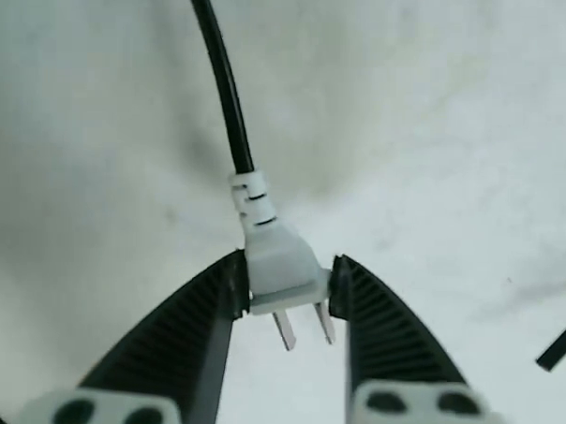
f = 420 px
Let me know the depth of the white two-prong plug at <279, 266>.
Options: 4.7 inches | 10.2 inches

4.7 inches

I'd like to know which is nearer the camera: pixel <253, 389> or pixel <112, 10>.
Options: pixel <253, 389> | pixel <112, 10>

pixel <112, 10>

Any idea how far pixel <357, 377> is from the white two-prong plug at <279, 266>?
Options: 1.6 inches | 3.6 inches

1.6 inches

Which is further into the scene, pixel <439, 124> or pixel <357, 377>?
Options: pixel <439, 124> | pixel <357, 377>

pixel <439, 124>

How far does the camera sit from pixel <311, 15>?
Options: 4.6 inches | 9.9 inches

4.6 inches

